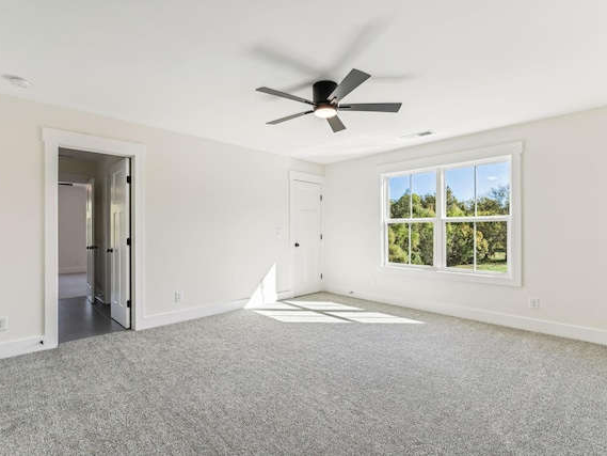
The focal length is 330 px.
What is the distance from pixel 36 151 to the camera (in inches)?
126

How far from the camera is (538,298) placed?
3.86 meters

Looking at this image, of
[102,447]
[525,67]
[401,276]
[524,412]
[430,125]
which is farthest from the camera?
[401,276]

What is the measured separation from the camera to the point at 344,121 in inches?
149

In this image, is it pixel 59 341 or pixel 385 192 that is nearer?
pixel 59 341

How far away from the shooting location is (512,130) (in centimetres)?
403

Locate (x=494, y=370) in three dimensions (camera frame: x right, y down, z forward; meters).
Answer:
(1.63, 1.21, 2.81)

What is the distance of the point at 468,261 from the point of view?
4519 mm

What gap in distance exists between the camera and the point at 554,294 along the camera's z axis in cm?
376

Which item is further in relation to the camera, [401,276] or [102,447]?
[401,276]

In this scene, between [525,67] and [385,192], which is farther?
[385,192]

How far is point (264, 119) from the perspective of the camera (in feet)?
12.2

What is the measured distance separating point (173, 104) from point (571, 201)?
4.40 meters

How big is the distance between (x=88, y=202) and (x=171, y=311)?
3069 millimetres

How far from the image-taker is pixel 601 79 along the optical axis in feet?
9.27

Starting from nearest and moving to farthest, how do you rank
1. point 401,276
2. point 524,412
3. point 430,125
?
point 524,412 < point 430,125 < point 401,276

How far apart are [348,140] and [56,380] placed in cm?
407

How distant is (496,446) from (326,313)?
2.93 metres

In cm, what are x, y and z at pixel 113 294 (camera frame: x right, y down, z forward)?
(-255, 89, 435)

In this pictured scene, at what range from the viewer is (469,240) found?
4.51 meters

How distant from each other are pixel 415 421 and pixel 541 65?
2786mm

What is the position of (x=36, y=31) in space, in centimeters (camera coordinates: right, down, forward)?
(-172, -126, 208)

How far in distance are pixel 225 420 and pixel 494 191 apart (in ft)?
13.4
